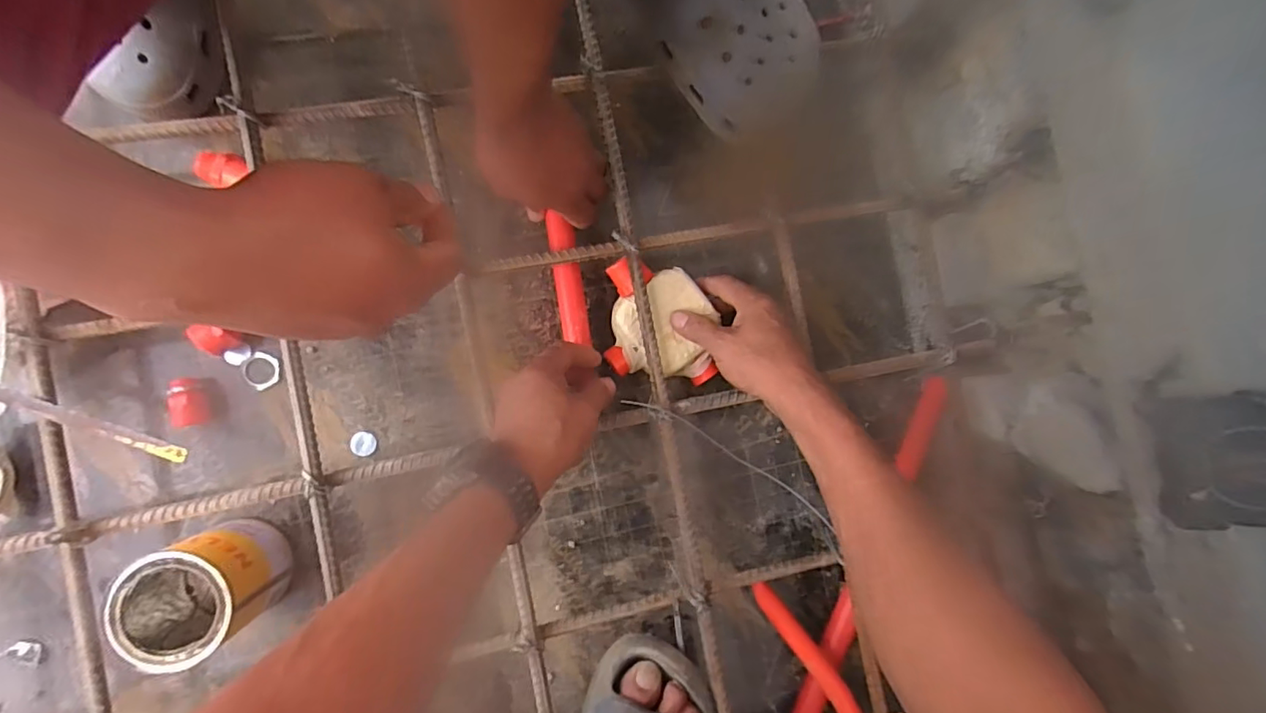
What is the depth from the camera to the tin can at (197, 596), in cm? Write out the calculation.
Edges: (107, 641), (291, 549)
Actual size parallel to the image plane ≈ 16.3 cm
Size in pixels = √((291 - 107)² + (641 - 549)²) = 206 px
Focal length ≈ 550 px
Distance = focal length · actual size / size in pixels = 550 · 16.3 / 206 = 43.5 cm
